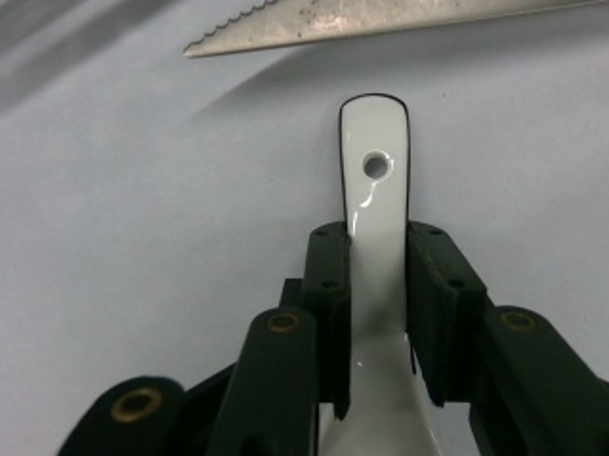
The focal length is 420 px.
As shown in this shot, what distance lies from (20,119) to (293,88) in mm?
71

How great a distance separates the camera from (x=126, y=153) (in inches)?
4.42

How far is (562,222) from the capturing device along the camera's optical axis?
0.10m

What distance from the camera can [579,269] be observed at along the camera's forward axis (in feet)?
0.35

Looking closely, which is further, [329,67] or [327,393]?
[329,67]

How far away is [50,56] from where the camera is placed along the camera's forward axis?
0.11 m

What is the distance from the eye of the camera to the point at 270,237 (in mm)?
110

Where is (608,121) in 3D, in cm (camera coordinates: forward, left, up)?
(10.4, -8.2, 2.9)

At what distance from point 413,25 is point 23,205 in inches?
4.26

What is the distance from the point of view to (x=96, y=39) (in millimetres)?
112

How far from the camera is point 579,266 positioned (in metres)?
0.10

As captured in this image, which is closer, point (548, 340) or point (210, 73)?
point (548, 340)

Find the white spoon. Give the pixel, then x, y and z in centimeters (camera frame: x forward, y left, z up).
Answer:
(375, 178), at (8.9, -1.5, 1.1)

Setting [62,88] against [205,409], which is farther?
[62,88]

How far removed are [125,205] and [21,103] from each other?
37mm

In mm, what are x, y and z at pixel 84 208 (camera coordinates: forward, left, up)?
(113, 57, 5)

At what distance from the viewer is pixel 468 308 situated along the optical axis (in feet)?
0.22

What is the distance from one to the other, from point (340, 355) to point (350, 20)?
0.235 ft
